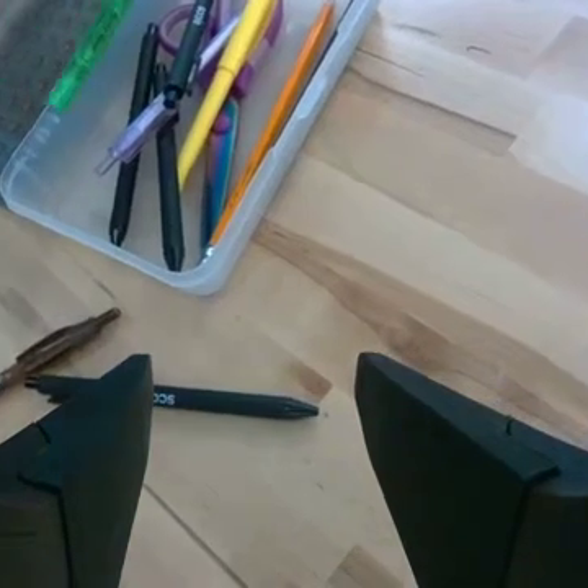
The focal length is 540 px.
Q: Measuring how far the yellow pen seen at (239, 57) is from the black pen seen at (147, 46), with the tape's end hooked on the black pen seen at (147, 46), which way does the tape run across the photo: left or right?
A: right
Q: When a scanner sweeps this picture from top to bottom, does it reach the black pen seen at (147, 46) earlier than the dark pen seen at (209, 400)?
A: yes
Q: With x increasing rightward in the image, would sorting the list [the black pen seen at (147, 46), the yellow pen seen at (239, 57)] by ascending x leave it unchanged?
A: yes
